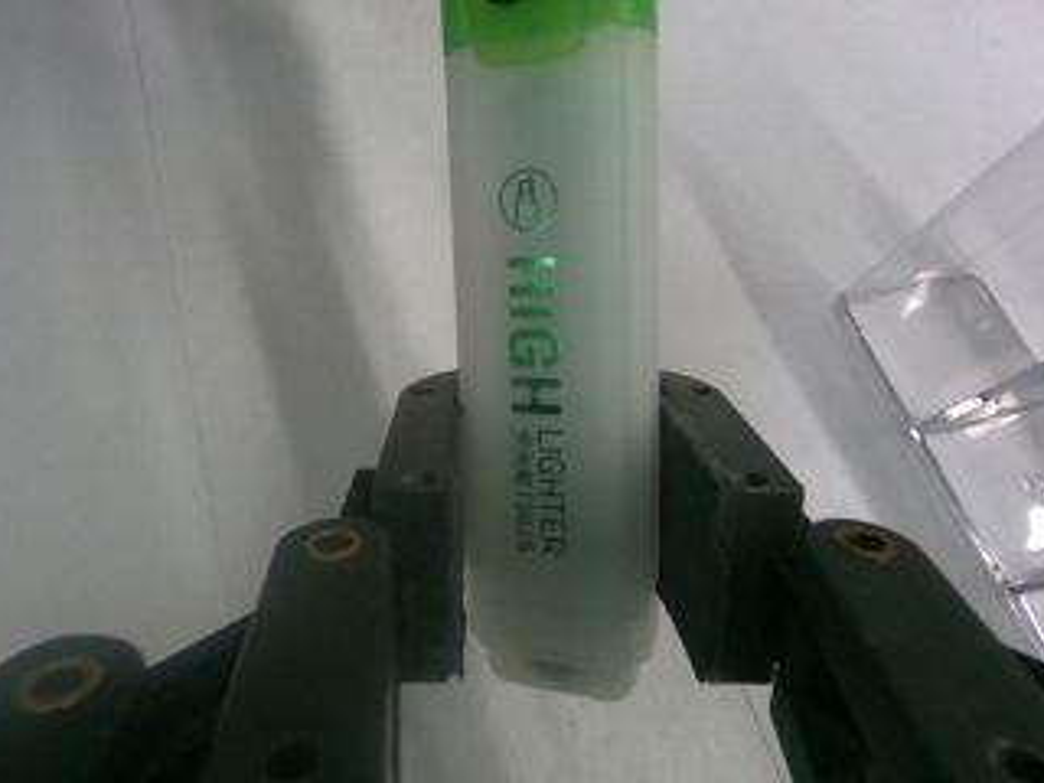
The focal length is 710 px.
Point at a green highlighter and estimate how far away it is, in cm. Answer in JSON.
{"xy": [546, 57], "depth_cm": 7.7}
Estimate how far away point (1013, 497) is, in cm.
17.9
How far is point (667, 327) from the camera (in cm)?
17.8
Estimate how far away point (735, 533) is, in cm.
7.1
